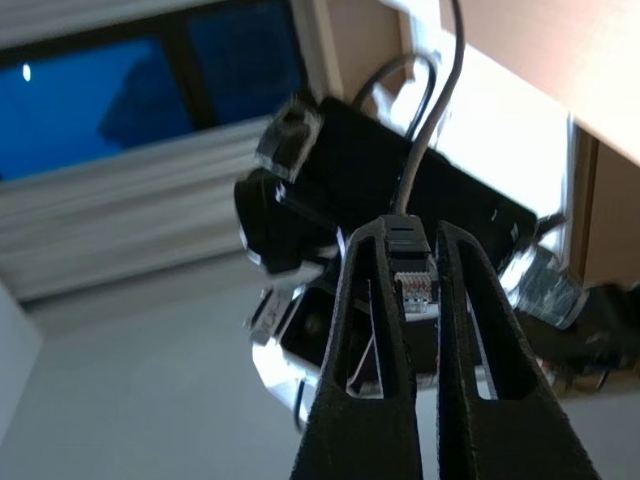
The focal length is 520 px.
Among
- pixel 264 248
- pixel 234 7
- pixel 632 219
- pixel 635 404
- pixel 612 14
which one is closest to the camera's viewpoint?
pixel 264 248

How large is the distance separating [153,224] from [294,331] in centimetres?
292.2

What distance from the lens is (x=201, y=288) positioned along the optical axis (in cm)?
311.1

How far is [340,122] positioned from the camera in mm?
232

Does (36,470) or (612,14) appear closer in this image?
(612,14)

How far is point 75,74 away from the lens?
8.972ft

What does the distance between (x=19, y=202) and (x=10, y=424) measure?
1145 mm

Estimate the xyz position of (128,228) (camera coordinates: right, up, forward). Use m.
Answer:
(-1.077, 0.063, 3.064)

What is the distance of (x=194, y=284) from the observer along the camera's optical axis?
10.304ft

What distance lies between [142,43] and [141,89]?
8.74 inches

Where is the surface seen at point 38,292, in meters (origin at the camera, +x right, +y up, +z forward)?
(-1.615, -0.305, 3.145)

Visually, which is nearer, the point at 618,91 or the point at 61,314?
the point at 618,91

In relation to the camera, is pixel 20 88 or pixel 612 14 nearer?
pixel 612 14

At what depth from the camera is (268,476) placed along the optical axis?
2027 mm

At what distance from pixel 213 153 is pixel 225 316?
89.5 cm

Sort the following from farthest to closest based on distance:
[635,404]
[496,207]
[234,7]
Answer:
[234,7] > [635,404] > [496,207]

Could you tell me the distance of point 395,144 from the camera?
0.764ft

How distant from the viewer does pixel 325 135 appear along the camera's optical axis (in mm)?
232

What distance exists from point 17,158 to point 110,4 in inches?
39.99

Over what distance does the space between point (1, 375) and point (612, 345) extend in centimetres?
297.6

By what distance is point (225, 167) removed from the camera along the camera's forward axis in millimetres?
2976

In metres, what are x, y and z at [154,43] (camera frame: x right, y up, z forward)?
(-0.804, 0.959, 2.660)

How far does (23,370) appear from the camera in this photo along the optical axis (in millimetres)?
2897
